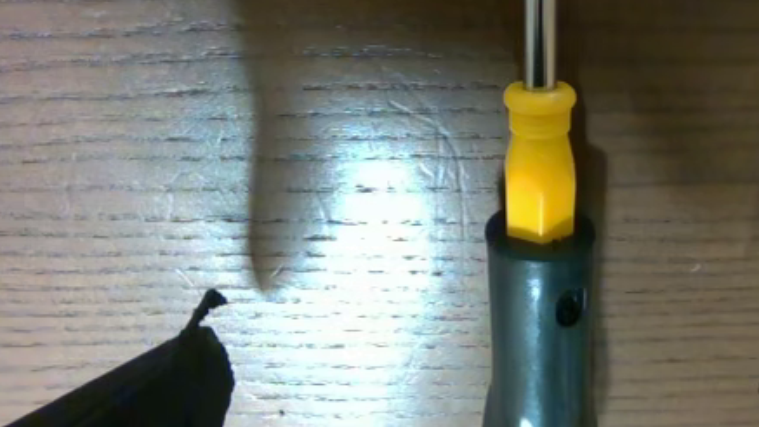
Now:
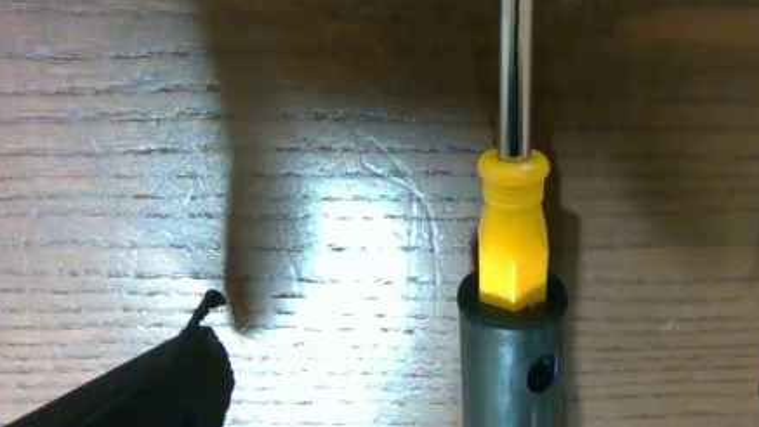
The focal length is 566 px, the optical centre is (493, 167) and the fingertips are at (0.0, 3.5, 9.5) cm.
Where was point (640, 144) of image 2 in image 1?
[666, 78]
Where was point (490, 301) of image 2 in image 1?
[518, 235]
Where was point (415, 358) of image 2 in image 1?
[444, 301]
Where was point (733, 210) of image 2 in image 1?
out of view
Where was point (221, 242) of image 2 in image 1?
[251, 185]
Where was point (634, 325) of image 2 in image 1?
[662, 266]
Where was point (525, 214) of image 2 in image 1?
[552, 145]
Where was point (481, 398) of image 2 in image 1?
[510, 333]
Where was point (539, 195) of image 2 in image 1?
[566, 126]
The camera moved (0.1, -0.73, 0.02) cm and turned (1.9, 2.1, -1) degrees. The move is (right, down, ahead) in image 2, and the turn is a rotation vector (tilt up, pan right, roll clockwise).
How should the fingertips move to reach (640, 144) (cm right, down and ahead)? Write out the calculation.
In image 1: (666, 78)
Lens distortion: small
Without the rotation = (666, 78) rotated by (-1.9, -2.1, 1) degrees = (644, 101)
Disparity in y = 101 − 144 = -43 px
Pixels from centre = 101 − 167 = -66 px
Depth = (focal length × move down − pixels from centre × move ahead) ÷ disparity = (566 × (-0.73) − (-66) × 0.02) ÷ (-43) = (-413.18 − (-1.32)) ÷ (-43) = -411.86 ÷ (-43) = 9.6 cm
Right of the camera = (x − centre x) × depth ÷ focal length = (640 − 493) × 9.6 ÷ 566 = 2.5 cm
Down from the camera = (y − centre y) × depth ÷ focal length = (144 − 167) × 9.6 ÷ 566 = -0.4 cm
Offset = (right, down, depth) − fingertips = (2.5, -0.4, 9.6) − (0.0, 3.5, 9.5) = (2.5, -3.9, 0.1) cm
Between the fingers? no
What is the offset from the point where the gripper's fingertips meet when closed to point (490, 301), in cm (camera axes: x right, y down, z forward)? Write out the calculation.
In image 1: (518, 235)
Lens distortion: small
Without the rotation = (518, 235) rotated by (-1.9, -2.1, 1) degrees = (496, 254)
Disparity in y = 254 − 301 = -47 px
Pixels from centre = 254 − 167 = 87 px
Depth = (focal length × move down − pixels from centre × move ahead) ÷ disparity = (566 × (-0.73) − 87 × 0.02) ÷ (-47) = (-413.18 − 1.74) ÷ (-47) = -414.92 ÷ (-47) = 8.8 cm
Right of the camera = (x − centre x) × depth ÷ focal length = (490 − 493) × 8.8 ÷ 566 = 0.0 cm
Down from the camera = (y − centre y) × depth ÷ focal length = (301 − 167) × 8.8 ÷ 566 = 2.1 cm
Offset = (right, down, depth) − fingertips = (0.0, 2.1, 8.8) − (0.0, 3.5, 9.5) = (0.0, -1.4, -0.7) cm
Between the fingers? maybe
